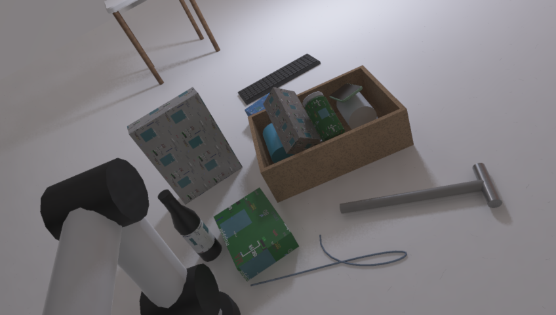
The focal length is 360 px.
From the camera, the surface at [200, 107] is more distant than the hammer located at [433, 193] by 9 inches.
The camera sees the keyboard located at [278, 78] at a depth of 60 inches.
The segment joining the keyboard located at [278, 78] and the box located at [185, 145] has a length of 24 inches.
